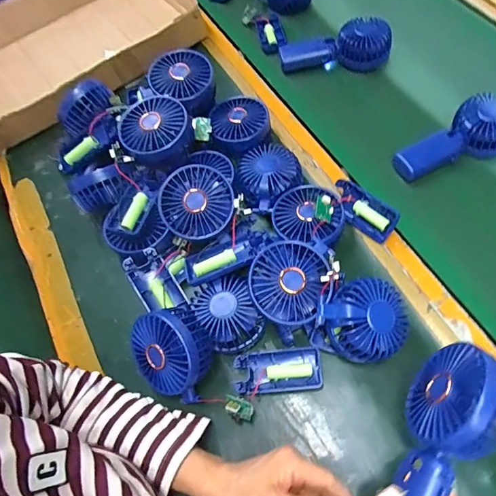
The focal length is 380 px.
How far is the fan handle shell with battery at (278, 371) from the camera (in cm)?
41.2
